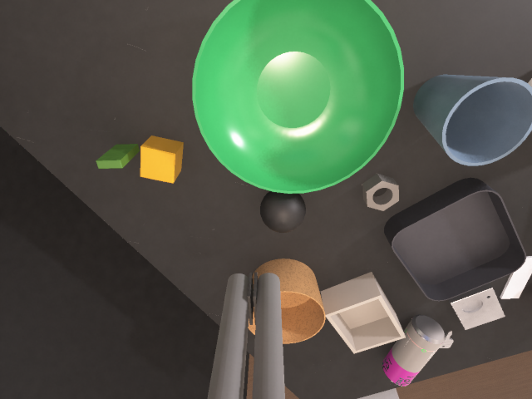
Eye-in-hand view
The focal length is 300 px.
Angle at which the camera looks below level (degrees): 59 degrees
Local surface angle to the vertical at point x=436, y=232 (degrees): 90 degrees
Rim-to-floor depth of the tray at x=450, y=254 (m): 0.030 meters
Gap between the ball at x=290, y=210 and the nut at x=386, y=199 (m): 0.076 meters
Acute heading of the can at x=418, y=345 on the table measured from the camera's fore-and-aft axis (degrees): 9 degrees
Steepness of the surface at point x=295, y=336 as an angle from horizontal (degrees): 87 degrees
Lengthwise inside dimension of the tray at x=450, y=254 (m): 0.158 meters
